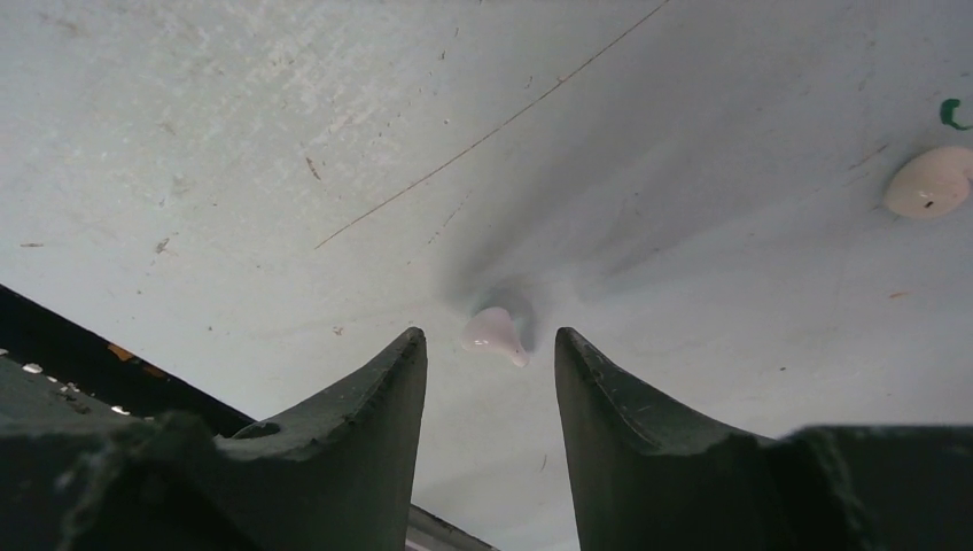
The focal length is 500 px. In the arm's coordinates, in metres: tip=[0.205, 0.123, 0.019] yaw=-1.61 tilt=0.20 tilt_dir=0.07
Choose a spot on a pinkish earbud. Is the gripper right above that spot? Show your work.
Pinkish earbud: at (493, 331)
Where the gripper would land: (489, 315)
Error right in the image ≈ 0.001 m
Error up in the image ≈ -0.004 m
Image right, in the arm's axes = (cos(yaw), sin(yaw)) = (cos(-1.61), sin(-1.61)) = (-0.039, -0.999)
Image up, in the arm's axes = (-sin(yaw), cos(yaw)) = (0.999, -0.039)
Move = error right × image right + error up × image up = 0.001 × (-0.039, -0.999) + (-0.004) × (0.999, -0.039) = (-0.004, -0.001) m
Goal = tip + move = (0.205, 0.123) + (-0.004, -0.001) = (0.201, 0.122) m
Length of the move = √((-0.004)² + (-0.001)²) = 0.004 m
Lined up (within 0.02 m)? 0.004 < 0.02, so yes
